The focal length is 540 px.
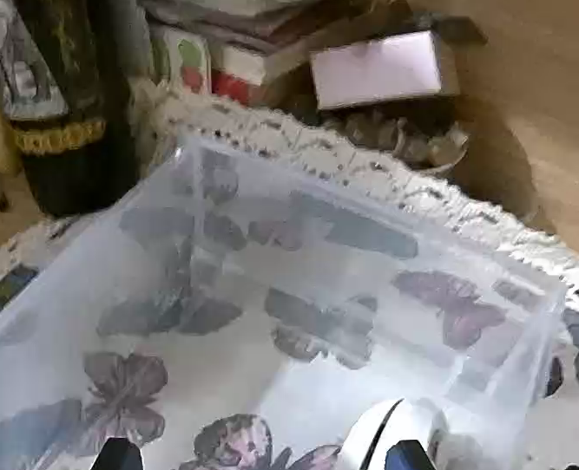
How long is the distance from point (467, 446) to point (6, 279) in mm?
244

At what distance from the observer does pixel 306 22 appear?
0.930 feet

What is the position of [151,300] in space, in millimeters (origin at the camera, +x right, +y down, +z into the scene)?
(-63, 29, 241)

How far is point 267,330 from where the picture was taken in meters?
0.246

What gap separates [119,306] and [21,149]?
136mm

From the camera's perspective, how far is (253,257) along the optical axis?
0.250m

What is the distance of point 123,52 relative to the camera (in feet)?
0.963

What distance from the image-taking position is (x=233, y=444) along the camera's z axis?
20.1cm

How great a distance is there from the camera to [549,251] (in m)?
0.267

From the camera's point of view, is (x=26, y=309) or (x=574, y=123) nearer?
(x=26, y=309)

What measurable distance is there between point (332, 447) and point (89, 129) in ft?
0.688

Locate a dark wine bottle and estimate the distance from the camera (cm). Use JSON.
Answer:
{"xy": [49, 26], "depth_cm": 23.7}

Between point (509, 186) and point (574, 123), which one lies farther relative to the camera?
point (509, 186)

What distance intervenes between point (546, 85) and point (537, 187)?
7.3cm

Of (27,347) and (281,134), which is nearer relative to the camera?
(27,347)

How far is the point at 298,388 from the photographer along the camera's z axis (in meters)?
0.223

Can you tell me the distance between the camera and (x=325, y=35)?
295 mm

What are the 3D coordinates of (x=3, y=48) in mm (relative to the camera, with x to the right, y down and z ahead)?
(-145, -103, 240)

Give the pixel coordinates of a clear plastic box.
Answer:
[67,303]
